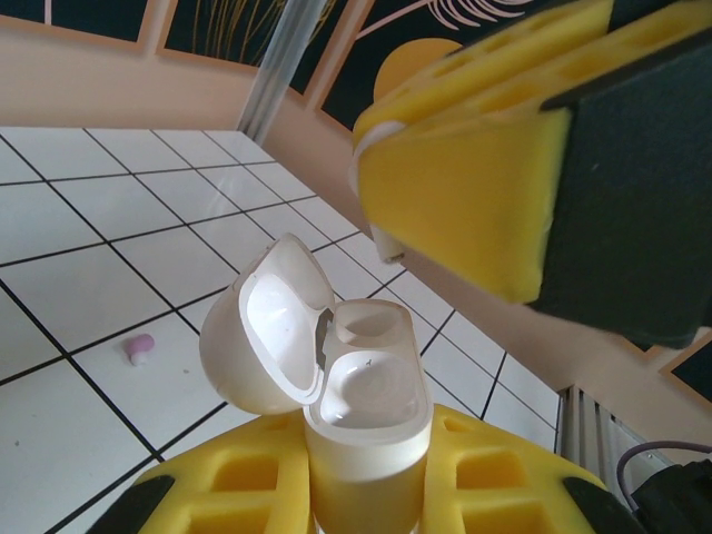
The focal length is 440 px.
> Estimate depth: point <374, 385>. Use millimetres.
79 millimetres.
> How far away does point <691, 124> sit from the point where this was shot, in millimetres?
60 millimetres.
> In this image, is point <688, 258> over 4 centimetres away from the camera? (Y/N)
Y.
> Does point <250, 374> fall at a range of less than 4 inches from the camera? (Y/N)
Y.
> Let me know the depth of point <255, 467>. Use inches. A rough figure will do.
3 inches.
